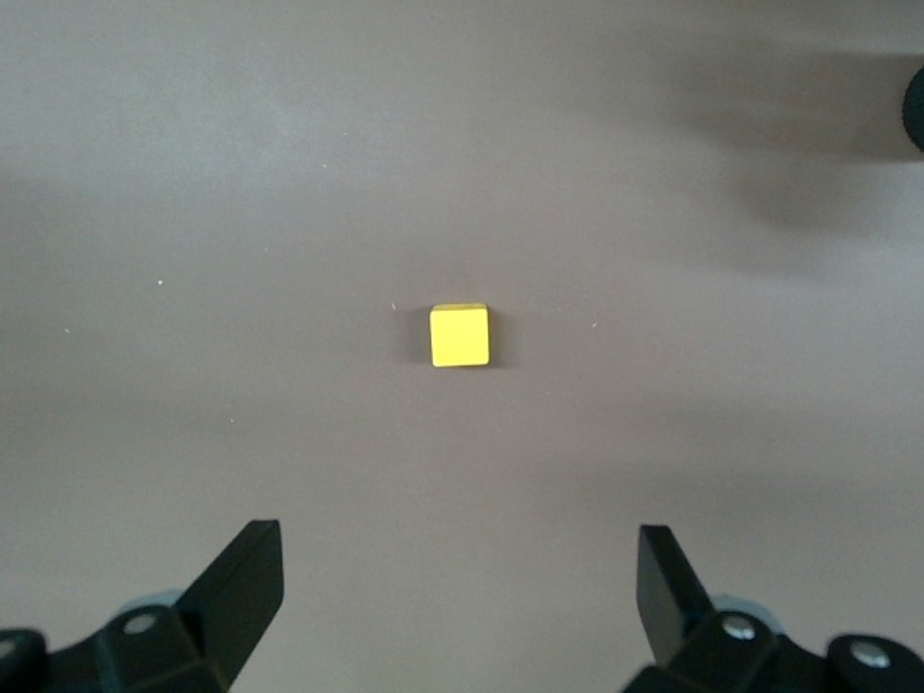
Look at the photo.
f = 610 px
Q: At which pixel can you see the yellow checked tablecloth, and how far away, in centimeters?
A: Not visible.
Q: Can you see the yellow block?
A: Yes.
